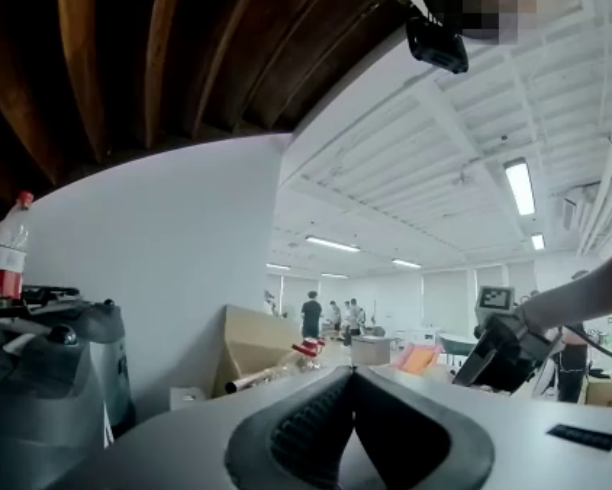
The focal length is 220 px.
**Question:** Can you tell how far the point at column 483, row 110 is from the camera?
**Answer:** I'd estimate 3.9 feet.

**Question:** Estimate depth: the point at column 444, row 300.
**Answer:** 14.8 feet.

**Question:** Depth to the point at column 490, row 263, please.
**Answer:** The point at column 490, row 263 sits about 12.4 feet away.

